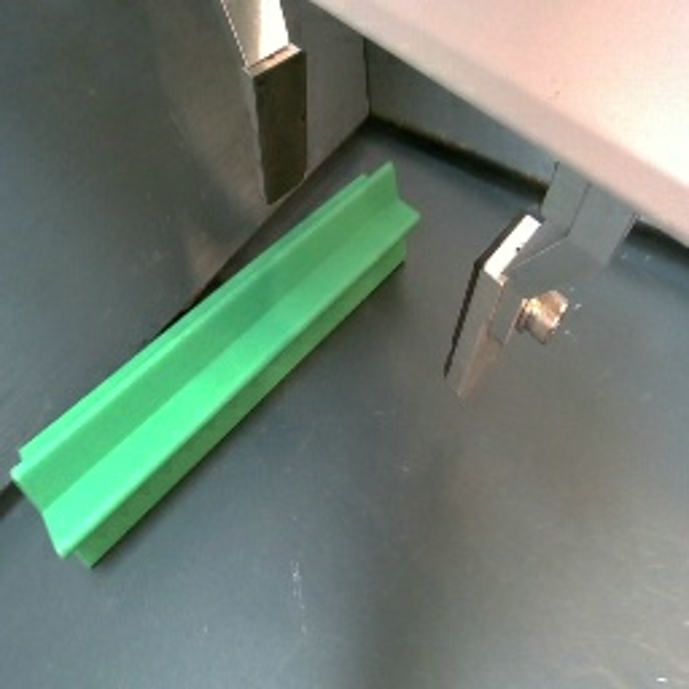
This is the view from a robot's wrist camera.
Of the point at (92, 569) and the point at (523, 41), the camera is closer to the point at (523, 41).
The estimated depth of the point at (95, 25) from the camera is 0.160 meters.
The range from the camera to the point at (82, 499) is 0.119 meters.
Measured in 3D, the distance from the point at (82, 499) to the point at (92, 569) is 0.023 meters.
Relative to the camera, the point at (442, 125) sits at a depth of 0.224 meters.
